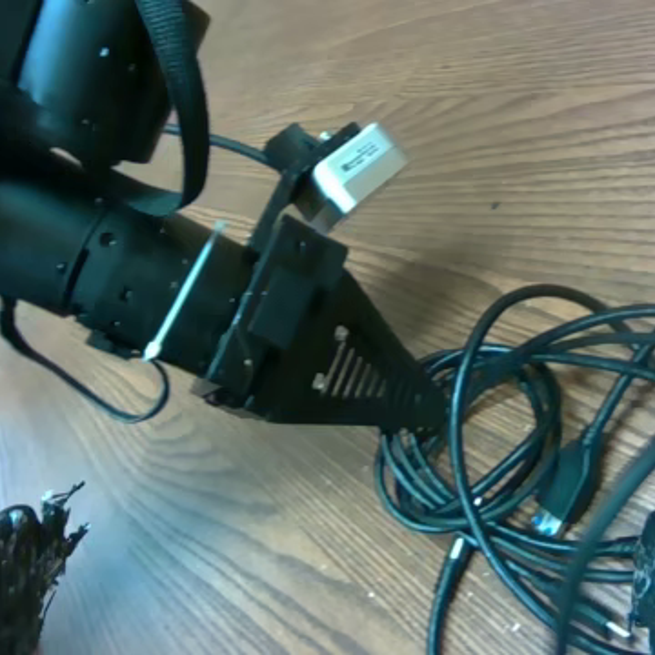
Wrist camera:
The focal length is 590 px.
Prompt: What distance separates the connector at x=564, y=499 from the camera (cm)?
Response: The connector at x=564, y=499 sits about 22.3 centimeters away.

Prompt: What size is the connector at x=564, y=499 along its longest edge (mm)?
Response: Probably 39 millimeters.

